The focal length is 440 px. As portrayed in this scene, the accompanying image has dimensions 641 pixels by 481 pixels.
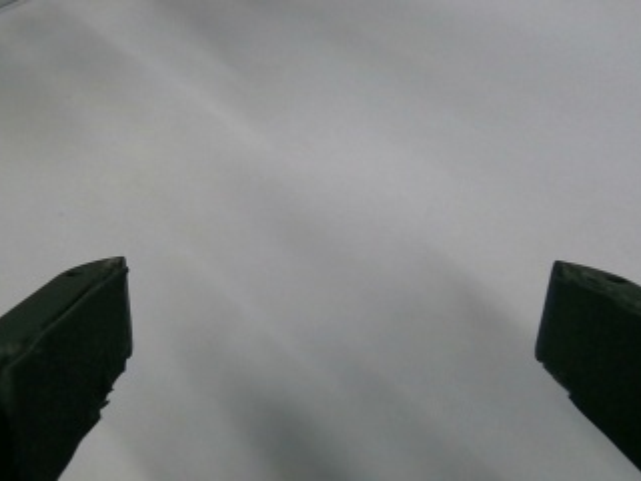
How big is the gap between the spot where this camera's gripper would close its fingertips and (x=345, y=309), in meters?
0.041

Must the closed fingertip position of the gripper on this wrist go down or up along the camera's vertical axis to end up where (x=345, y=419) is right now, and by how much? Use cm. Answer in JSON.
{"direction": "down", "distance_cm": 4.7}

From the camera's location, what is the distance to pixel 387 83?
215 millimetres

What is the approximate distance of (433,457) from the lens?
4.93 inches

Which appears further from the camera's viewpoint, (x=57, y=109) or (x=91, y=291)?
(x=57, y=109)

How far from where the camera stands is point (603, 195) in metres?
0.178

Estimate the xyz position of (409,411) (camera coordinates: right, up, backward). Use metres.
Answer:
(0.026, -0.051, -0.132)

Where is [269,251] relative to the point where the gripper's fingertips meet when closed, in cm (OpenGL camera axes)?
(-2.0, 0.2, -4.8)

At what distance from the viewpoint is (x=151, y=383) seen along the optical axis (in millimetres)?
134

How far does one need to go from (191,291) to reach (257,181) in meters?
0.054

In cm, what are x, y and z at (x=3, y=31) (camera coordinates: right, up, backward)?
(-18.5, 12.2, -23.9)

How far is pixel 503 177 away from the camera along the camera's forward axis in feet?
0.600

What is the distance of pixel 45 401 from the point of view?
0.060 meters

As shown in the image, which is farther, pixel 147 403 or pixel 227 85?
pixel 227 85

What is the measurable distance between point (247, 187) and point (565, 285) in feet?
0.403

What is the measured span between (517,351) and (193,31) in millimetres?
224

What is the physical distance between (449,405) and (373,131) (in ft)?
0.385

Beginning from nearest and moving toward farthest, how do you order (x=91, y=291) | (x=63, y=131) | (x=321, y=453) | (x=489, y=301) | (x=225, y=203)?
(x=91, y=291)
(x=321, y=453)
(x=489, y=301)
(x=225, y=203)
(x=63, y=131)

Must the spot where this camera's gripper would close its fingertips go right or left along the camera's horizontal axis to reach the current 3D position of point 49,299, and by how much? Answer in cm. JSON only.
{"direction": "left", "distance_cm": 4.6}

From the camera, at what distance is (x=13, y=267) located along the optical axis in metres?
0.155

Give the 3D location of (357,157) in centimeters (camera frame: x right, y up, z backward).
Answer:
(1.5, 3.5, -18.7)

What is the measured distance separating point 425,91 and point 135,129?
5.43 inches

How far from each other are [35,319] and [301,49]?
20.4cm

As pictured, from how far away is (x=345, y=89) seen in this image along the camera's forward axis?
0.695 ft

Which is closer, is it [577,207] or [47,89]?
[577,207]

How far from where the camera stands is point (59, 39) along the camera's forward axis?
235 millimetres

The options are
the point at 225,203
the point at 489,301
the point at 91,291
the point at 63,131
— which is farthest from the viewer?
the point at 63,131
